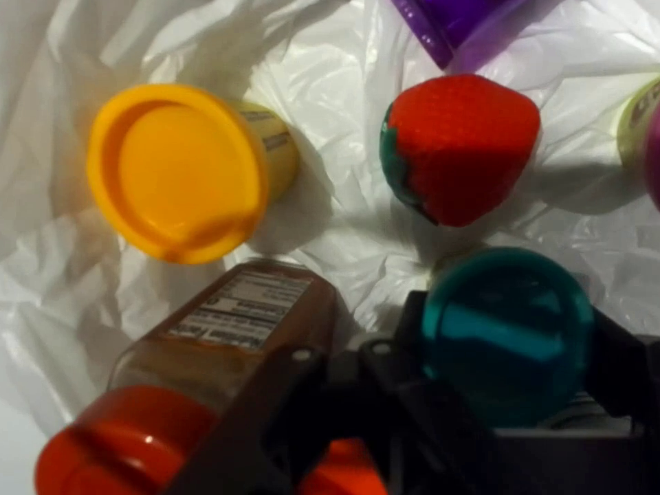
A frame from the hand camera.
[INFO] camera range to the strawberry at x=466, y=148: 143 millimetres
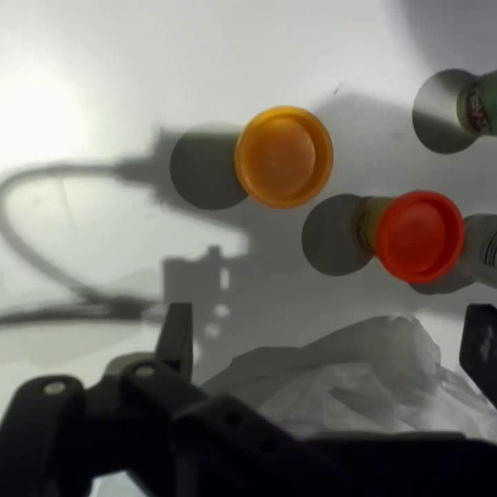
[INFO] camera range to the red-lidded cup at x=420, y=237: 281 millimetres
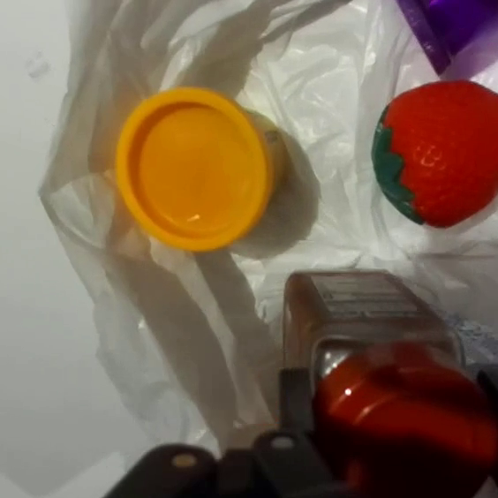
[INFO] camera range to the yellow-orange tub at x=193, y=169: 207 millimetres
